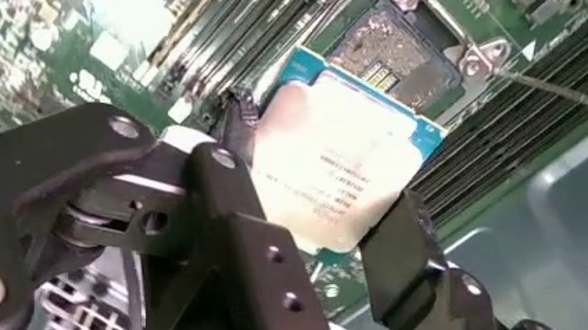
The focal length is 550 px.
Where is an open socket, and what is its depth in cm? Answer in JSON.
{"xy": [401, 46], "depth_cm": 23.3}
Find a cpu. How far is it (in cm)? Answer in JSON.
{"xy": [337, 169], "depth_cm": 14.8}
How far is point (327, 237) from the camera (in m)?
0.161
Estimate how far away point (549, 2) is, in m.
0.217
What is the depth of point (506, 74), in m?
0.238
